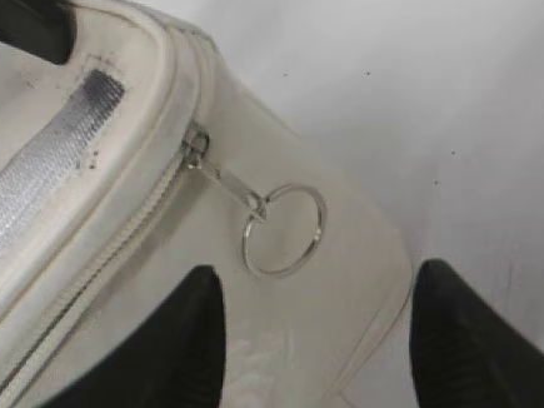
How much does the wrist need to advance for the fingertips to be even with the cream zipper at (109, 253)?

I'd say 1.4 cm.

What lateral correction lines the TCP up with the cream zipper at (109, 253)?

About 4.4 cm left.

